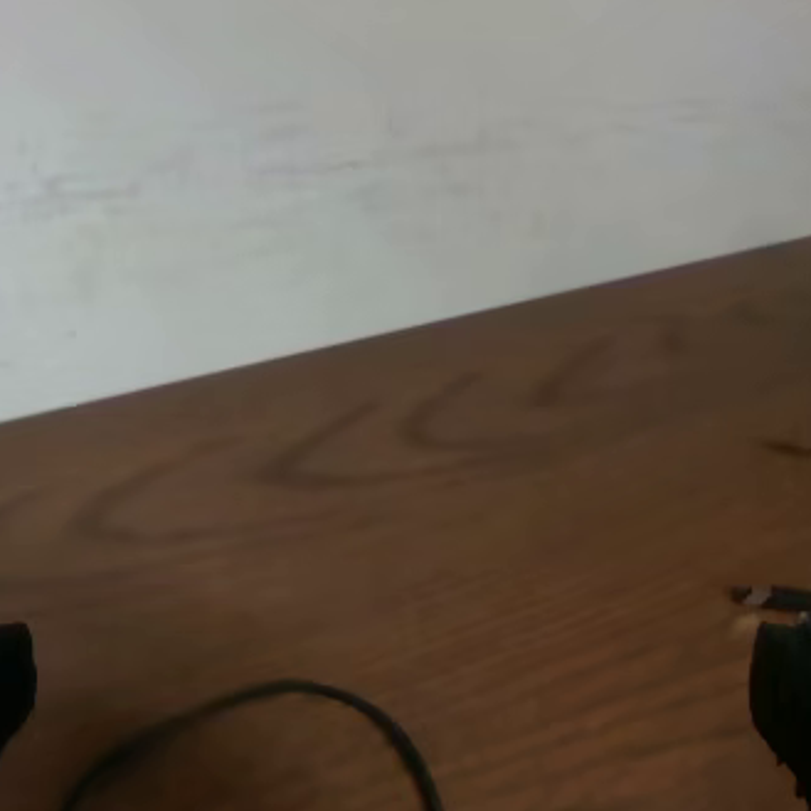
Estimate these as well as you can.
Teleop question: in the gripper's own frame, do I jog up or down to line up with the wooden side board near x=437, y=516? down
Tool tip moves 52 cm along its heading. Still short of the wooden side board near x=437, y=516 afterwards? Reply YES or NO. NO.
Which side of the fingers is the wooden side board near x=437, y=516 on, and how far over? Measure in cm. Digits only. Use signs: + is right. 2.3
